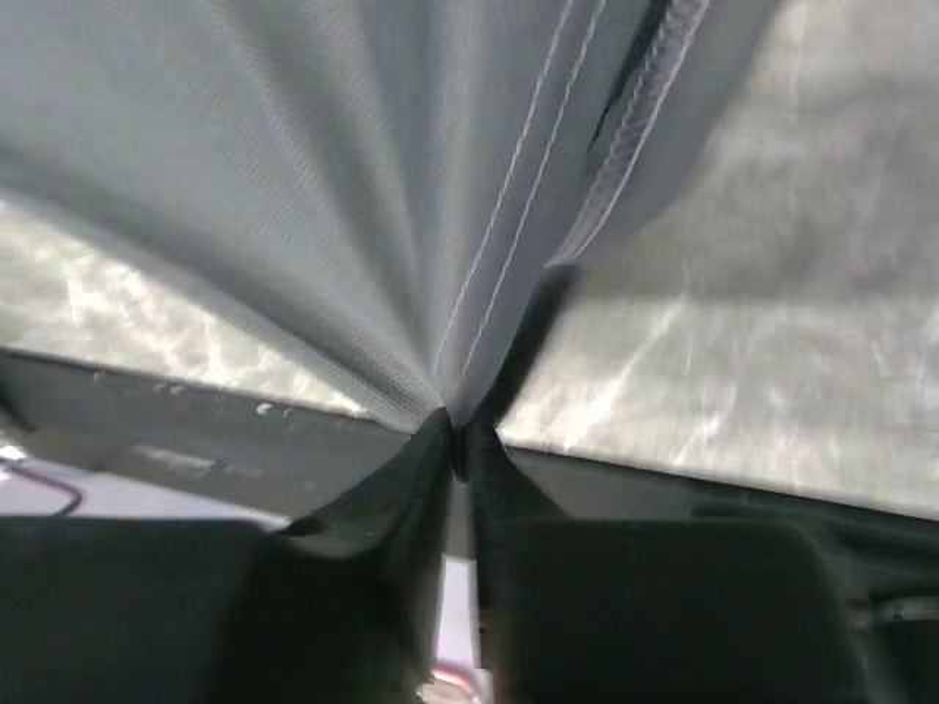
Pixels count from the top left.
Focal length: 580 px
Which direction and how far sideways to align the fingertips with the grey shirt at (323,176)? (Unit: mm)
Left 38 millimeters.
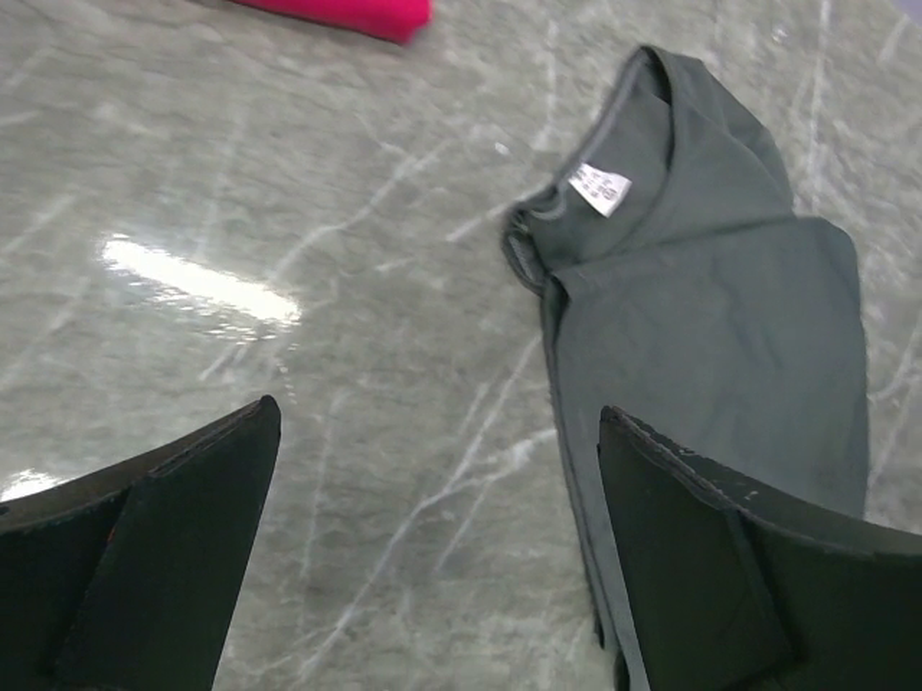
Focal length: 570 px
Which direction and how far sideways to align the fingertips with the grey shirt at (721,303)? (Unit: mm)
Right 173 millimeters.
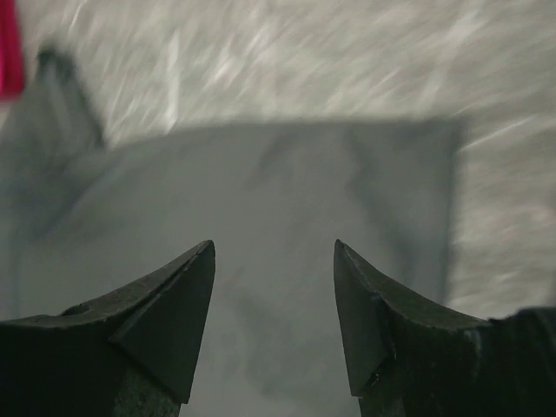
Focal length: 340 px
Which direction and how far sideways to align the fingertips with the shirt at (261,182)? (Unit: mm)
Left 19 millimeters.
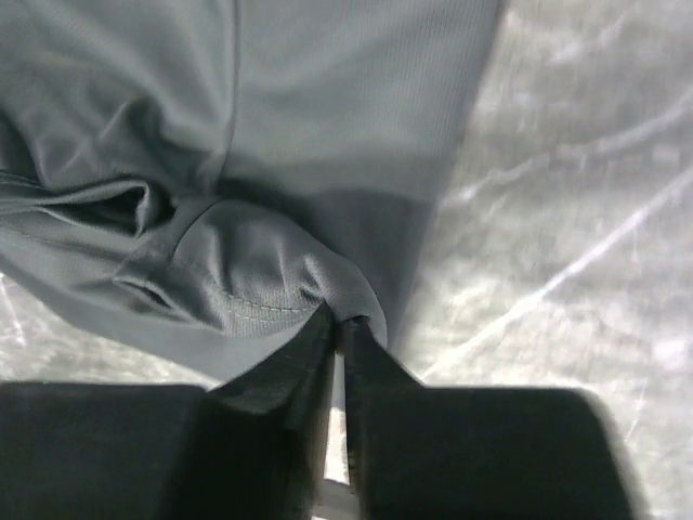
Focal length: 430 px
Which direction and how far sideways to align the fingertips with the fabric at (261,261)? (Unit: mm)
Left 28 millimeters.
